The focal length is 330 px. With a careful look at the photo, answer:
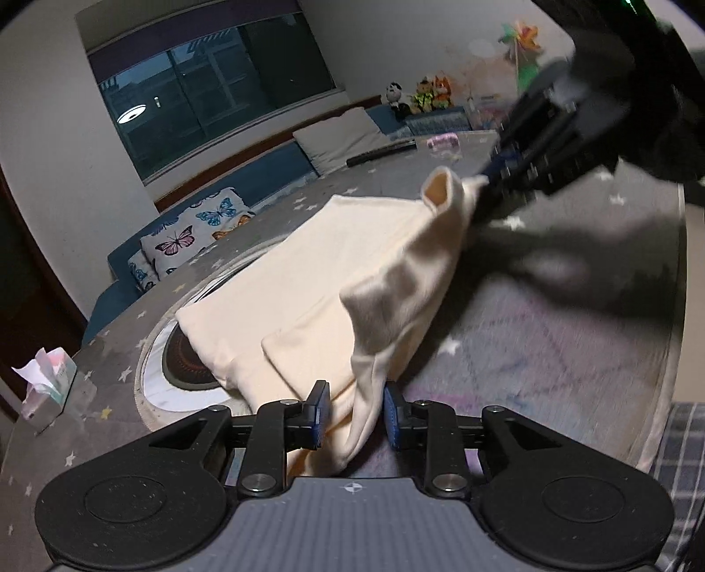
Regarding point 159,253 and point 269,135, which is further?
point 269,135

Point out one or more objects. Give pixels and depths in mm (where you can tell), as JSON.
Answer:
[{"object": "tissue box", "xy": [41, 386]}, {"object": "round recessed plate", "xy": [185, 365], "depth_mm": 290}, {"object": "black rod", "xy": [381, 152], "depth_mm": 664}, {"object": "cream garment", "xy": [308, 263], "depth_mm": 344}, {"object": "butterfly cushion", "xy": [185, 237], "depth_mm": 1430}]

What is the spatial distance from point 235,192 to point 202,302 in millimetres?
1493

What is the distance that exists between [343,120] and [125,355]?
2124 mm

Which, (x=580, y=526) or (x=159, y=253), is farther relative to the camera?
(x=159, y=253)

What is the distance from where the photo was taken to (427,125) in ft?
6.845

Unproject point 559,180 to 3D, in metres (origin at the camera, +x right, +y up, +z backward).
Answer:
(0.110, 0.069, -0.141)

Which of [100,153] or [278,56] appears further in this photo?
[278,56]

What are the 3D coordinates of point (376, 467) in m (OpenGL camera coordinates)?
(0.010, -0.075, -0.142)

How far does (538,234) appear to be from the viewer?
242 mm

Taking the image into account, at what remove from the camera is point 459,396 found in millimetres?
159

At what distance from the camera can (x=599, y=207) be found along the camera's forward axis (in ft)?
0.785

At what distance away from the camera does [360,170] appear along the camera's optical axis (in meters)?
0.623

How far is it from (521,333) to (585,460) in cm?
12.7

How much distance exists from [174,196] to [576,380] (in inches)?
89.25

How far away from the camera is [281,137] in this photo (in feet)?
7.200

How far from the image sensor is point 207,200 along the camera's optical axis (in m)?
1.563

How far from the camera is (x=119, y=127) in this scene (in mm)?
1748
